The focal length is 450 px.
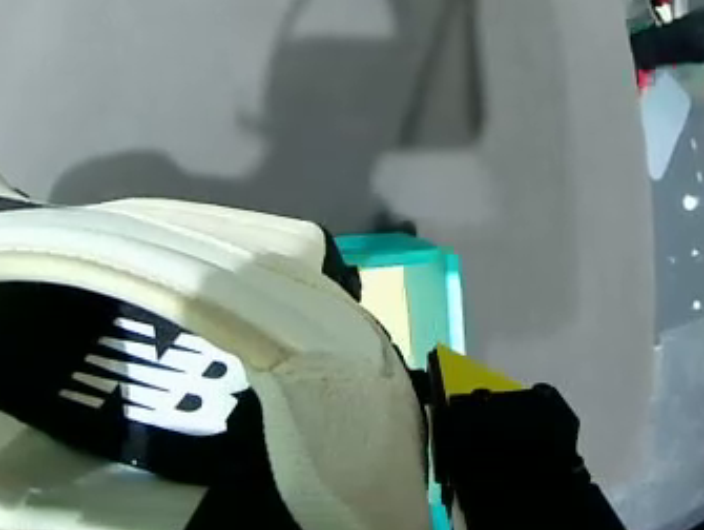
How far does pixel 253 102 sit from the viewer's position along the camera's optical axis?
0.37 m

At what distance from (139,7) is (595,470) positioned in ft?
2.34

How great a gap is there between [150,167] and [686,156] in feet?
5.39

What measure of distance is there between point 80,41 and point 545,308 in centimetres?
54.1

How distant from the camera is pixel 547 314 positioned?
1.353 feet

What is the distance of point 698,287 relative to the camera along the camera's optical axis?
1305mm

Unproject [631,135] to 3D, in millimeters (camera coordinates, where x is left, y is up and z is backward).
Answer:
(-300, 132, -396)

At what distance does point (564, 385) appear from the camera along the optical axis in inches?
16.72

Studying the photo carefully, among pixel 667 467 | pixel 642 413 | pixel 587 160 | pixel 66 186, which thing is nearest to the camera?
pixel 66 186

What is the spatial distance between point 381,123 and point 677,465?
200.7cm

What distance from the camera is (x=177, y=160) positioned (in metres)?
0.37

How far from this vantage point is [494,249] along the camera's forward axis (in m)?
0.40

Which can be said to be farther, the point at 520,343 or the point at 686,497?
the point at 686,497

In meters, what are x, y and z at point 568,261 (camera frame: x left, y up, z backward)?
(-0.213, -0.002, -0.407)

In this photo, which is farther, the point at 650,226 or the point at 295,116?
the point at 650,226

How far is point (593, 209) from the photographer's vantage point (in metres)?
0.40

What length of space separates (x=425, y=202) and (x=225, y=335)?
0.33m

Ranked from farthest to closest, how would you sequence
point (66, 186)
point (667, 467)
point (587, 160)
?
point (667, 467), point (587, 160), point (66, 186)

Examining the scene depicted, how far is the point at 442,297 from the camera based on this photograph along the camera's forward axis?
27.3 centimetres

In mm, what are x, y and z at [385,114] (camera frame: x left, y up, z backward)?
(-28, 133, -378)

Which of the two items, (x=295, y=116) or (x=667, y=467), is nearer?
(x=295, y=116)

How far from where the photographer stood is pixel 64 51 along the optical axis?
34.7cm
